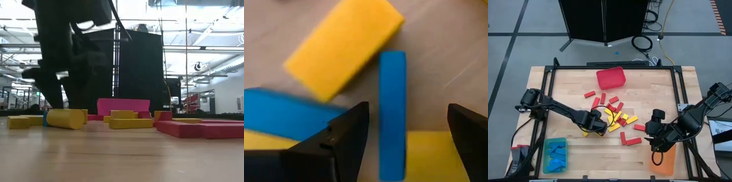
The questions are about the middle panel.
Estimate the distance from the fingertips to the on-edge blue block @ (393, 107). It's 1.5 cm.
